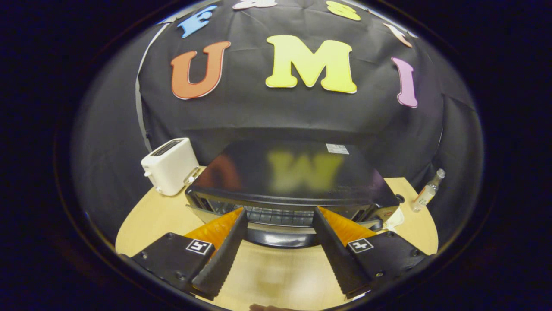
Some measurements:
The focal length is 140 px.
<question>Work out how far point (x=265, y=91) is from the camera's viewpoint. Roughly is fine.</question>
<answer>approx. 18 in</answer>
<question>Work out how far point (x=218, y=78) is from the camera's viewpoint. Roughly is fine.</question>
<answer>approx. 16 in</answer>
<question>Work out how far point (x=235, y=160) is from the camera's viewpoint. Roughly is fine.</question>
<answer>approx. 10 in</answer>
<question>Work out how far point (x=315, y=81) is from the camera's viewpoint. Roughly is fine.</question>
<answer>approx. 16 in</answer>
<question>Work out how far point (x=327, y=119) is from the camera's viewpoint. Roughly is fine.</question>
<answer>approx. 19 in</answer>
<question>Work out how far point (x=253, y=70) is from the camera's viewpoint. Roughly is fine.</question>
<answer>approx. 16 in</answer>
